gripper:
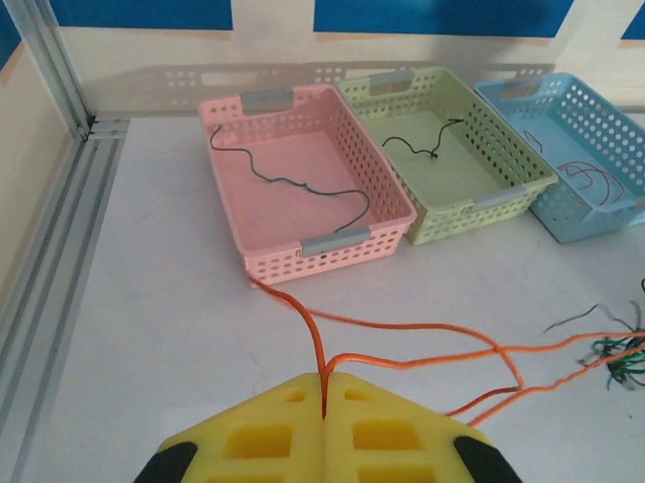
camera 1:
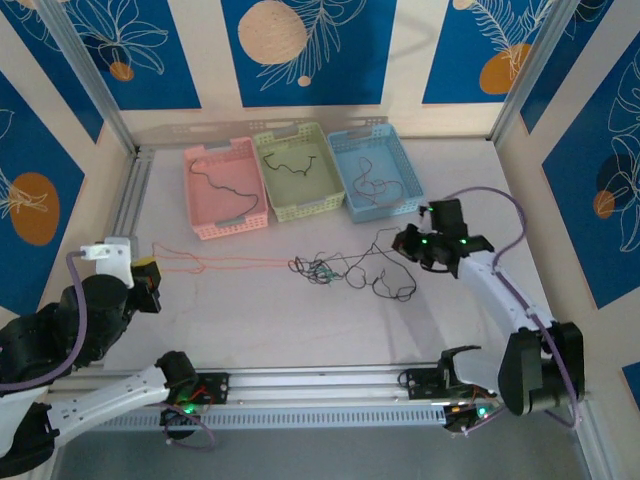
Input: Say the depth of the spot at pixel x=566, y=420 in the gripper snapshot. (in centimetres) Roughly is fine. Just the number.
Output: 42
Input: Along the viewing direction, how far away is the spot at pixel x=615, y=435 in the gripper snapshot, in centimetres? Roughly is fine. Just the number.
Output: 42
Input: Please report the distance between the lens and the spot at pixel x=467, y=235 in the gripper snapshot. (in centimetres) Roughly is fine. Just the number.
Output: 57
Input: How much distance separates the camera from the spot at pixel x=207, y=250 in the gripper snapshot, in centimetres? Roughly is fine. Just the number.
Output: 52
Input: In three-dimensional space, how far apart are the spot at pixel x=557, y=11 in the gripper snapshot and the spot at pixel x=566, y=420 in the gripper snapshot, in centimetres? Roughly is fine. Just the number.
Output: 62
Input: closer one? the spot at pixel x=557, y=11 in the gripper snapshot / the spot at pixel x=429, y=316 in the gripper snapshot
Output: spot at pixel x=429, y=316 in the gripper snapshot
